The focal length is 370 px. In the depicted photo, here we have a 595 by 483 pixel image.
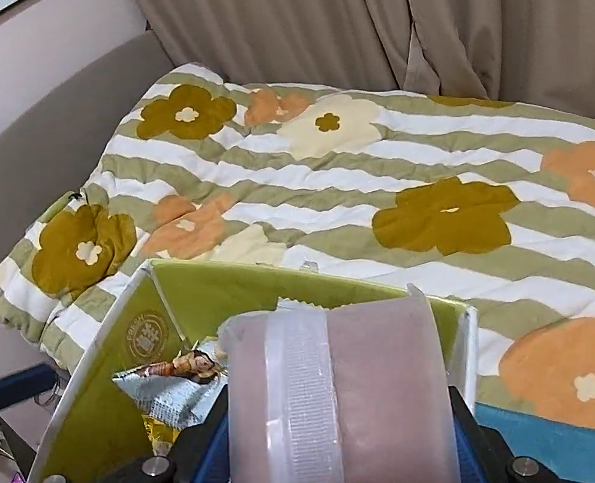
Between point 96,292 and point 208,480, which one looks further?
point 96,292

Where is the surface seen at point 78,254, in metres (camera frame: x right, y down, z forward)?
(-0.511, 0.010, 0.753)

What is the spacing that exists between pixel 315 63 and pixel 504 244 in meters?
0.984

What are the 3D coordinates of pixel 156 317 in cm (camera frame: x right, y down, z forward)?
(-11.5, 5.8, 27.9)

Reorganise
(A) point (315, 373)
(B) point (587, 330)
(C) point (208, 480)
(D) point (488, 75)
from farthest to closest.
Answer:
1. (D) point (488, 75)
2. (B) point (587, 330)
3. (A) point (315, 373)
4. (C) point (208, 480)

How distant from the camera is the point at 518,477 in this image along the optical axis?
5.7 centimetres

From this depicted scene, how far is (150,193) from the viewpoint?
846 mm

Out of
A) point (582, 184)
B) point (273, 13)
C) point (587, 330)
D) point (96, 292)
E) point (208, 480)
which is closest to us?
point (208, 480)

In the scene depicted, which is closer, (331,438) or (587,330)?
(331,438)

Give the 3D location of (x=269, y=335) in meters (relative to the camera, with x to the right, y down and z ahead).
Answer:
(-0.008, 0.027, 0.104)

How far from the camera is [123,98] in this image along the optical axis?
1129 mm

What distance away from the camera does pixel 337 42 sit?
3.705ft

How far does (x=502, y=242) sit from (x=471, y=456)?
1.897ft

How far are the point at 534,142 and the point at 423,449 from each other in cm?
87.8

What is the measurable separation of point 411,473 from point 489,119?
3.081 feet

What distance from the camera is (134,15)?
45.57 inches

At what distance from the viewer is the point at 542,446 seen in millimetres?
206

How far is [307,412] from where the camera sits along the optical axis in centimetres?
8.8

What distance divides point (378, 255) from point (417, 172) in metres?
0.259

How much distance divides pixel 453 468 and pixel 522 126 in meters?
0.926

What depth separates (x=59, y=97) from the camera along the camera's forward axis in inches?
37.36

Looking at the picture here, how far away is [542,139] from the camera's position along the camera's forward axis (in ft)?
2.349

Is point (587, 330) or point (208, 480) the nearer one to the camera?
point (208, 480)
